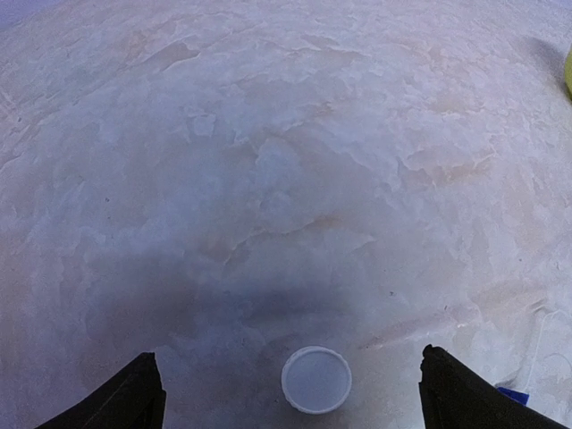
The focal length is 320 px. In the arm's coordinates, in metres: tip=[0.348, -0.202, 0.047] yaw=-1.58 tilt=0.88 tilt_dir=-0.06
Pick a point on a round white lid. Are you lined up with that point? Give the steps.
Round white lid: pixel (316, 380)
Going straight down, the gripper lands at: (286, 366)
Offset right in the picture: about 0.012 m
Offset up in the picture: about -0.006 m
Picture right, in the arm's axes = (cos(yaw), sin(yaw)) = (cos(-1.58), sin(-1.58)) = (-0.009, -1.000)
Picture up, in the arm's axes = (-sin(yaw), cos(yaw)) = (1.000, -0.009)
Move = offset right * picture right + offset up * picture up = 0.012 * (-0.009, -1.000) + (-0.006) * (1.000, -0.009) = (-0.006, -0.012) m
Goal = tip + move = (0.348, -0.202) + (-0.006, -0.012) = (0.342, -0.214) m
Distance to move = sqrt((-0.006)^2 + (-0.012)^2) = 0.013 m
Lined up (within 0.02 m)? 0.013 < 0.02, so yes
